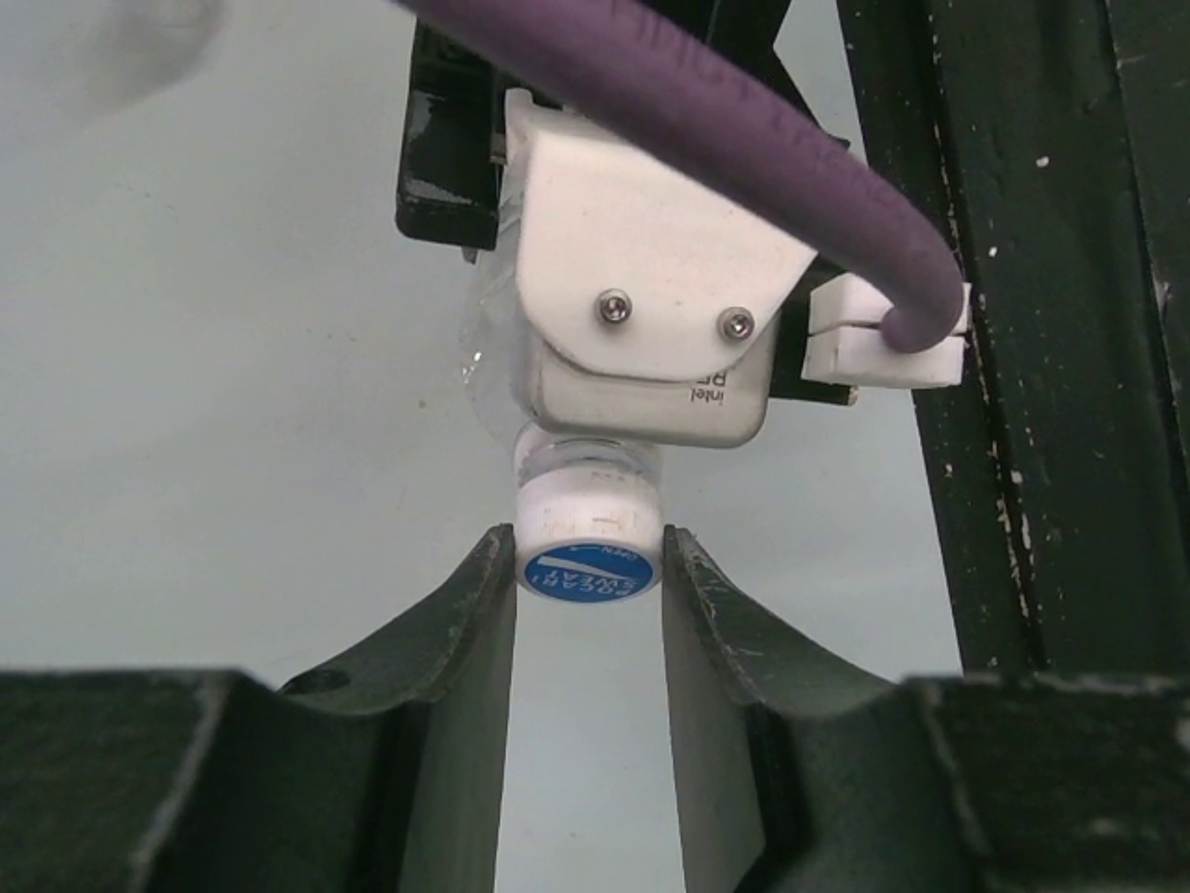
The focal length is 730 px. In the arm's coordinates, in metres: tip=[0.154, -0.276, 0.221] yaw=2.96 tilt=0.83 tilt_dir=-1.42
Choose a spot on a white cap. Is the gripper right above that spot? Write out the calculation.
White cap: at (588, 516)
Where the gripper would land: (592, 538)
Error right in the image ≈ 0.007 m
Error up in the image ≈ 0.008 m
Image right, in the arm's axes = (cos(yaw), sin(yaw)) = (cos(2.96), sin(2.96)) = (-0.984, 0.181)
Image up, in the arm's axes = (-sin(yaw), cos(yaw)) = (-0.181, -0.984)
Move = error right × image right + error up × image up = 0.007 × (-0.984, 0.181) + 0.008 × (-0.181, -0.984) = (-0.008, -0.007) m
New position = tip + move = (0.154, -0.276) + (-0.008, -0.007) = (0.146, -0.283) m
Distance to move = √((-0.008)² + (-0.007)²) = 0.011 m
Lined up (within 0.02 m)? 0.011 < 0.02, so yes
